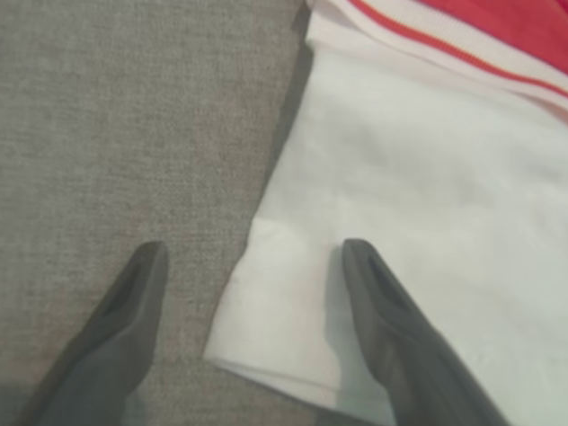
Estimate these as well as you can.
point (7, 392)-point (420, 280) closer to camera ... point (7, 392)
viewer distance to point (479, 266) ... 11 cm
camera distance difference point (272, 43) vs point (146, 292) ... 5 cm
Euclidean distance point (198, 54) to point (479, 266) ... 9 cm
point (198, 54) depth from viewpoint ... 12 cm
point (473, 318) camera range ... 10 cm
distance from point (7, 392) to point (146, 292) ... 3 cm
